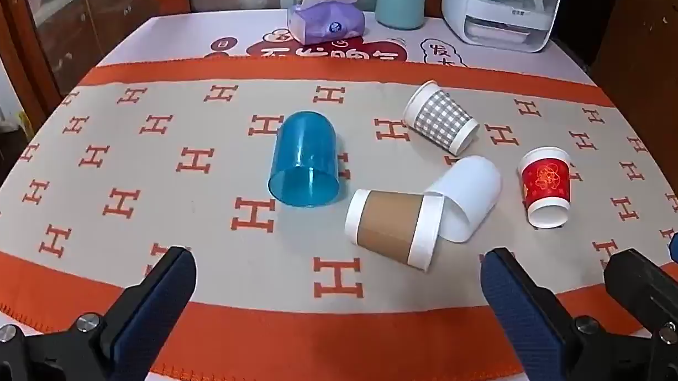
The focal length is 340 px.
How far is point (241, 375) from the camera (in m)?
0.24
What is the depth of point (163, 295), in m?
0.09
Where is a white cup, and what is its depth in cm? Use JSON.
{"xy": [469, 188], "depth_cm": 32.4}
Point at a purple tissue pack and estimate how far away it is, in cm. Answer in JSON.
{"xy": [319, 23], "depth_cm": 62.7}
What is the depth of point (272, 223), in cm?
35.3
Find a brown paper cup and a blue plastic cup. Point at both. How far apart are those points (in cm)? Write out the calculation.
Brown paper cup: at (392, 225), depth ≈ 29.3 cm
Blue plastic cup: at (297, 182), depth ≈ 37.3 cm
Offset in the image plane ≈ 9.7 cm
Depth offset = 37.3 - 29.3 = 8.0 cm
Straight-line distance = sqrt(offset in the image plane^2 + depth offset^2) = sqrt(9.7^2 + 8.0^2) = 12.6 cm
